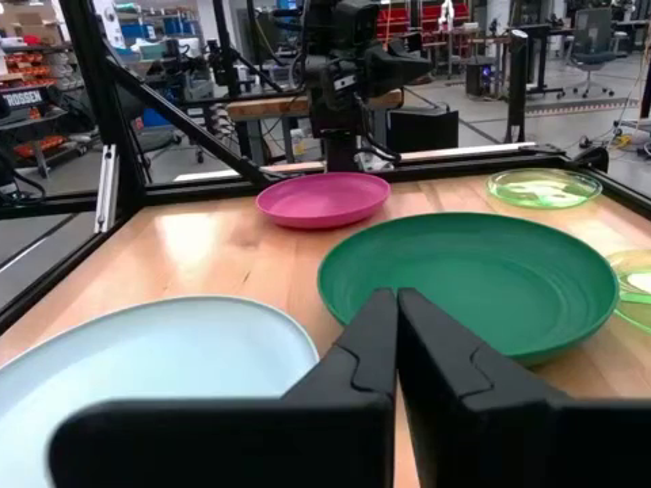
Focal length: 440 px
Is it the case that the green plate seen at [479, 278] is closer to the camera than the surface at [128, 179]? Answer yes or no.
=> Yes.
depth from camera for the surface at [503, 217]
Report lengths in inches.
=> 18.6in.
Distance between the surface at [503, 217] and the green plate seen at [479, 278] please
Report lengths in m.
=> 0.086m.
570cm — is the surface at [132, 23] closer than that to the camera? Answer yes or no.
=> Yes.
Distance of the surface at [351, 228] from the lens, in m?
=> 0.586m.
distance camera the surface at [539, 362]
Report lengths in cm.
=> 29.3cm.
